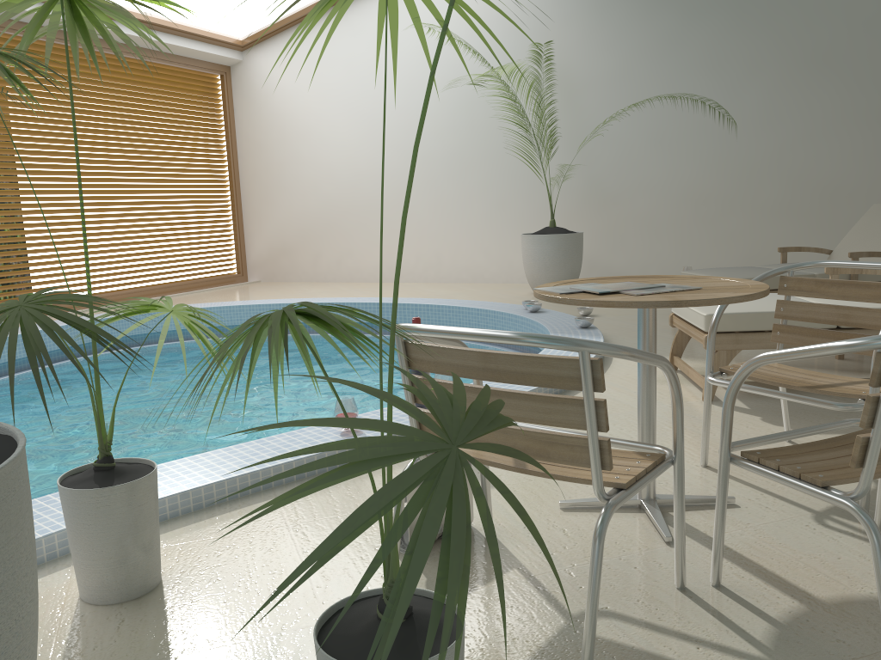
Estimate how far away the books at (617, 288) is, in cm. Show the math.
Edge pixels: (573, 288), (665, 285)
Actual size ≈ 27.9 cm
Size in the image = √((665 − 573)² + (288 − 285)²) = 92 px
Focal length ≈ 760 px
Depth = focal length × actual size ÷ size in the image = 760 × 27.9 ÷ 92 = 230.5 cm
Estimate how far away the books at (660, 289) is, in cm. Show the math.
Edge pixels: (622, 293), (694, 286)
Actual size ≈ 21.8 cm
Size in the image = √((694 − 622)² + (293 − 286)²) = 72 px
Depth = focal length × actual size ÷ size in the image = 760 × 21.8 ÷ 72 = 230.1 cm
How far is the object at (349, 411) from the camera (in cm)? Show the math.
Edge pixels: (344, 396), (349, 433)
Actual size ≈ 15.7 cm
Size in the image = √((349 − 344)² + (433 − 396)²) = 37 px
Depth = focal length × actual size ÷ size in the image = 760 × 15.7 ÷ 37 = 322.5 cm
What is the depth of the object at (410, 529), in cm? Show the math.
Edge pixels: (424, 456), (400, 557)
Actual size ≈ 31.6 cm
Size in the image = √((424 − 400)² + (557 − 456)²) = 104 px
Depth = focal length × actual size ÷ size in the image = 760 × 31.6 ÷ 104 = 230.9 cm
